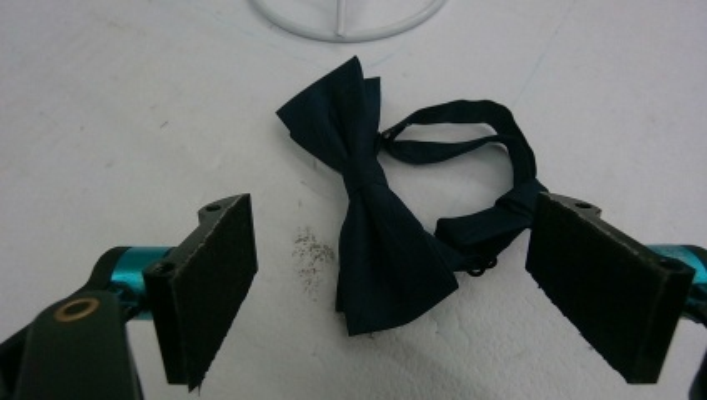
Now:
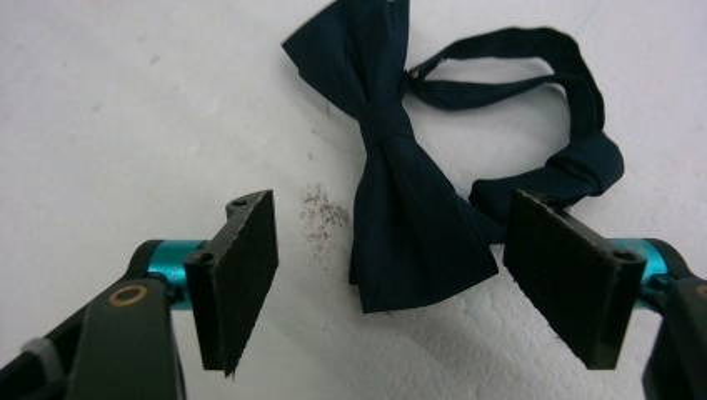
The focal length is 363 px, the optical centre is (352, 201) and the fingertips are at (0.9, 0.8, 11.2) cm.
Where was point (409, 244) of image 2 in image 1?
[386, 272]
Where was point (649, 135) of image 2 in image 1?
[574, 182]
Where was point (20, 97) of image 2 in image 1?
[39, 156]
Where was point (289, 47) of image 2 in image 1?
[282, 114]
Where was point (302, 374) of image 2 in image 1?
[294, 396]
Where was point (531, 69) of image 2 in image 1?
[479, 131]
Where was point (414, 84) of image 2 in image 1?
[386, 143]
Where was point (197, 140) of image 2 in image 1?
[200, 191]
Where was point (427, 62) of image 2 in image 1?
[396, 126]
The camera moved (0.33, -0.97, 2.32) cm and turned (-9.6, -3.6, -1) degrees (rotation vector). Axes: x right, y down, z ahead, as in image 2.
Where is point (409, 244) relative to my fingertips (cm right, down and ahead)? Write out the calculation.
Match in image 1: (386, 272)
Lens distortion: small
Corrected for the turn = (386, 272) rotated by (9.6, 3.6, 1) degrees = (408, 211)
Parallax in y = 211 - 244 = -33 px
Pixels from centre = 211 - 201 = 10 px
Depth = (focal length * move down - pixels from centre * move ahead) / parallax = (363 * (-0.97) - 10 * 2.32) / (-33) = (-352.11 - 23.2) / (-33) = -375.31 / (-33) = 11.4 cm
Right of the camera = (x - centre x) * depth / focal length = (409 - 352) * 11.4 / 363 = 1.8 cm
Down from the camera = (y - centre y) * depth / focal length = (244 - 201) * 11.4 / 363 = 1.4 cm
From the fingertips = (right, down, depth) - fingertips = (1.8, 1.4, 11.4) - (0.9, 0.8, 11.2) = (0.9, 0.6, 0.2) cm
Between the fingers? yes
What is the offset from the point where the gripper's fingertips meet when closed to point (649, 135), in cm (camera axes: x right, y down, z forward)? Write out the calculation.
Match in image 1: (574, 182)
Lens distortion: small
Corrected for the turn = (574, 182) rotated by (9.6, 3.6, 1) degrees = (613, 122)
Parallax in x = 613 - 649 = -36 px
Pixels from centre = 613 - 352 = 261 px
Depth = (focal length * move right - pixels from centre * move ahead) / parallax = (363 * 0.33 - 261 * 2.32) / (-36) = (119.79 - 605.52) / (-36) = -485.73 / (-36) = 13.5 cm
Right of the camera ≈ 11.2 cm
Down from the camera ≈ -2.5 cm
From the fingertips = (right, down, depth) - fingertips = (11.2, -2.5, 13.5) - (0.9, 0.8, 11.2) = (10.3, -3.3, 2.3) cm
Between the fingers? no
